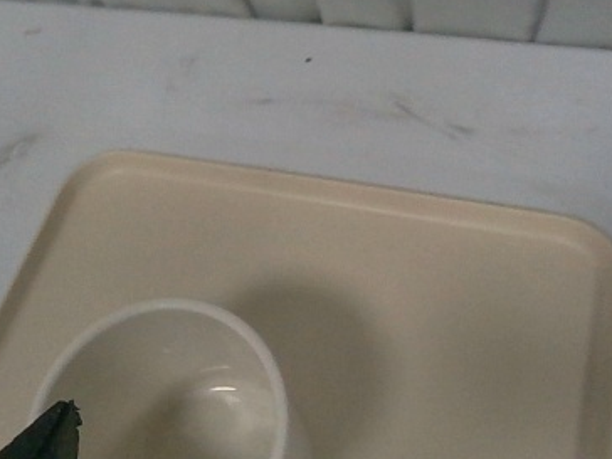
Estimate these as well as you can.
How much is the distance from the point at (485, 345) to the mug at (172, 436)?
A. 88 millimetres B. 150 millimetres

B.

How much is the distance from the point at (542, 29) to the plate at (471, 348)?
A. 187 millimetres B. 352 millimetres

A.

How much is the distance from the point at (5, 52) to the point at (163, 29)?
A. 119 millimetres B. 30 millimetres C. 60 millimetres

A.

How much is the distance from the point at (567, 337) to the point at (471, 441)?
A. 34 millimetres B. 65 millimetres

B.

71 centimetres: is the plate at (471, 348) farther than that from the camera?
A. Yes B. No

B.

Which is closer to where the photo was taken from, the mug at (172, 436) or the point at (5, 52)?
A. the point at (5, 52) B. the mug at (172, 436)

B.

